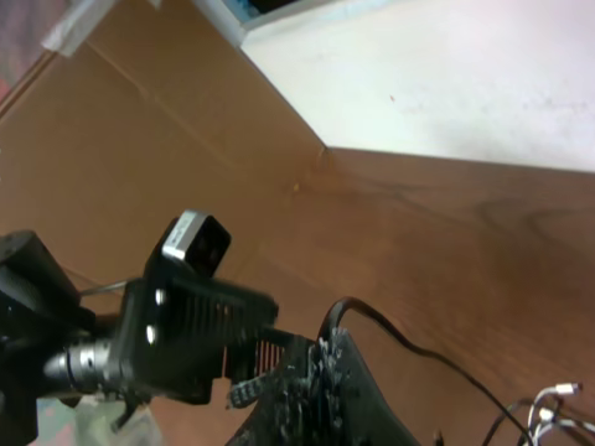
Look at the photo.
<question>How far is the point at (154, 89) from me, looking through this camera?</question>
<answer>Close to 0.837 m.</answer>
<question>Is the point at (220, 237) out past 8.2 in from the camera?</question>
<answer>yes</answer>
